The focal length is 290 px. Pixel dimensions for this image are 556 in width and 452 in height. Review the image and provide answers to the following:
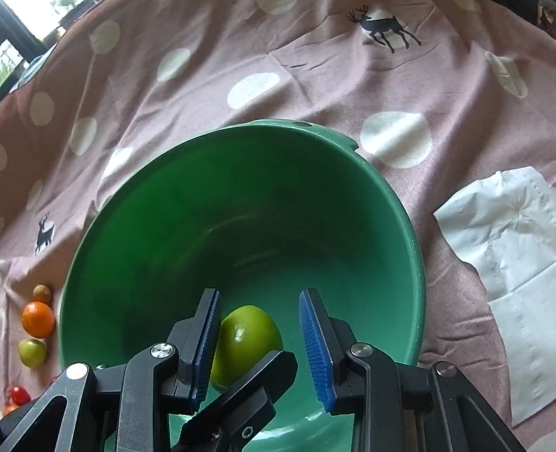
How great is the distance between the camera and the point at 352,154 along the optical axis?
13.0cm

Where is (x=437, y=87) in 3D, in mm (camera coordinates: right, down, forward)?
(166, -140, 241)

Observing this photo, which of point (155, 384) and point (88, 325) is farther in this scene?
point (88, 325)

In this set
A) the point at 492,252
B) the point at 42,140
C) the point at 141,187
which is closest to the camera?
the point at 492,252

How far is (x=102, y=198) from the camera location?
0.876 feet

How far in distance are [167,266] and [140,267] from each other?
0.023m

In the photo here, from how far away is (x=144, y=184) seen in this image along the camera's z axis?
0.187 meters

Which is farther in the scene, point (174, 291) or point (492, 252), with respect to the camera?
point (174, 291)

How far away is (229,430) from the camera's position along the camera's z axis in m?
0.073

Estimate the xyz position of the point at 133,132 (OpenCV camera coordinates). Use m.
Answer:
(-0.198, -0.129, 0.350)

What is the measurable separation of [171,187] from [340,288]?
135mm

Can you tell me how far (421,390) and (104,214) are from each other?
204 millimetres

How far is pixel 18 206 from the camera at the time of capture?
45.1 cm

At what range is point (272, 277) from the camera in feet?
0.647

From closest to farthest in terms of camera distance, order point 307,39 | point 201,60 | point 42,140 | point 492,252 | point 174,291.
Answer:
point 492,252, point 174,291, point 307,39, point 201,60, point 42,140

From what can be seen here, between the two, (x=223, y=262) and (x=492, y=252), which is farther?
(x=223, y=262)

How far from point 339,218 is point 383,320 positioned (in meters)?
0.065

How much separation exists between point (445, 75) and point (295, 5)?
232 millimetres

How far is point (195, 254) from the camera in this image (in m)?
0.223

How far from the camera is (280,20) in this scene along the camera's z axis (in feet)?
1.109

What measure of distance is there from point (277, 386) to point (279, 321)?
84 mm

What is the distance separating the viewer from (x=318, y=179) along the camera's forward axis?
164 mm

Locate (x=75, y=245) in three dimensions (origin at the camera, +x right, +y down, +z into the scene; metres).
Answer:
(-0.228, 0.023, 0.270)
